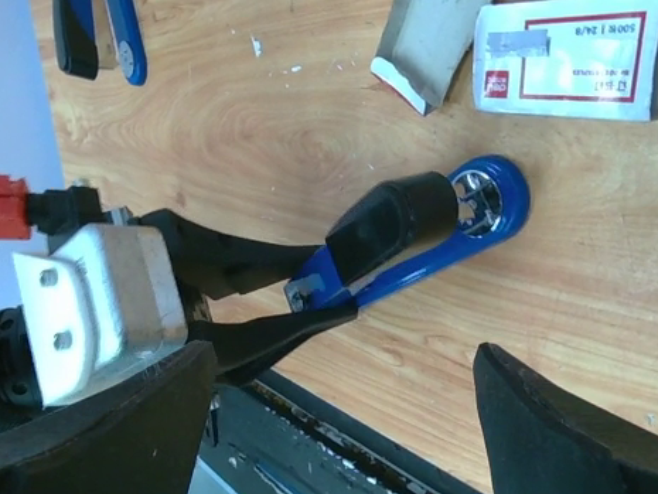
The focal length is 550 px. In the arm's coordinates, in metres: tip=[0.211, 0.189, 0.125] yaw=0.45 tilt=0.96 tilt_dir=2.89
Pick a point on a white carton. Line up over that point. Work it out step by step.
White carton: pixel (592, 55)
Going straight down, the gripper lands at: (558, 274)
Offset right in the picture ~ 0.011 m
Offset up in the picture ~ 0.082 m
Picture right, in the arm's axes = (cos(yaw), sin(yaw)) = (cos(0.45), sin(0.45)) = (0.900, 0.435)
Picture up, in the arm's axes = (-sin(yaw), cos(yaw)) = (-0.435, 0.900)
Move = offset right * picture right + offset up * picture up = 0.011 * (0.900, 0.435) + 0.082 * (-0.435, 0.900) = (-0.026, 0.079) m
Goal = tip + move = (0.211, 0.189) + (-0.026, 0.079) = (0.185, 0.268) m
Distance to move = sqrt((-0.026)**2 + 0.079**2) = 0.083 m
Lined up already (within 0.02 m)? 0.083 >= 0.02, so no
